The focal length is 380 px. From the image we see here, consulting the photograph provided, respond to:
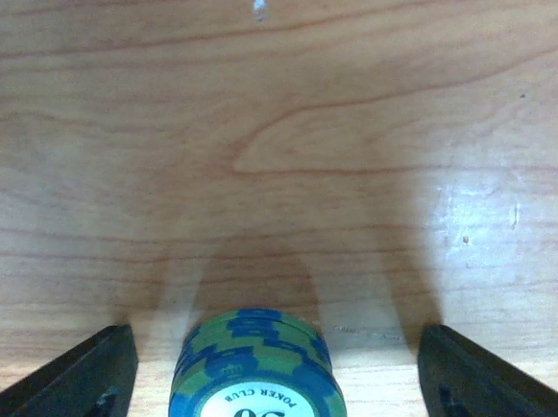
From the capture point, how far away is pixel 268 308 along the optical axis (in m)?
0.091

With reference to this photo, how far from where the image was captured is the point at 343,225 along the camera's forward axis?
0.271ft

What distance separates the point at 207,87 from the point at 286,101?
0.015 metres

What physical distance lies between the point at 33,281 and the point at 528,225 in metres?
0.115

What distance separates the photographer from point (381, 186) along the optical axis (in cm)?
7.9

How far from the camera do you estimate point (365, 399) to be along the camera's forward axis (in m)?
0.104

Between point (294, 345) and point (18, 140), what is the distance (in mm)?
72

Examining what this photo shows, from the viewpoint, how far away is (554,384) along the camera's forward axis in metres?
0.102

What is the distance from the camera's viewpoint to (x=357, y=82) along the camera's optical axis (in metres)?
0.071

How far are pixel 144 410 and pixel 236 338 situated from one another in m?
0.048

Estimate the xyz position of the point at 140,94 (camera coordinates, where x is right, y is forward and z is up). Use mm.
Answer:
(-27, 72, 22)

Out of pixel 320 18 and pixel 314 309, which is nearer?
pixel 320 18

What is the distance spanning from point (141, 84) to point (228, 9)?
21 mm

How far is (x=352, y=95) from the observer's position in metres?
0.072

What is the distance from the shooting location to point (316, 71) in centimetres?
7.0

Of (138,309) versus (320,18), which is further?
(138,309)

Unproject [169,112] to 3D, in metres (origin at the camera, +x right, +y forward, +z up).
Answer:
(-0.021, 0.073, 0.019)

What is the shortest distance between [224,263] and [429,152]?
0.050 metres

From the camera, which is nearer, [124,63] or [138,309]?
[124,63]

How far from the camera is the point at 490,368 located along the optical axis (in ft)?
0.222

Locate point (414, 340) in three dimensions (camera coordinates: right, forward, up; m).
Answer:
(0.035, 0.095, -0.034)
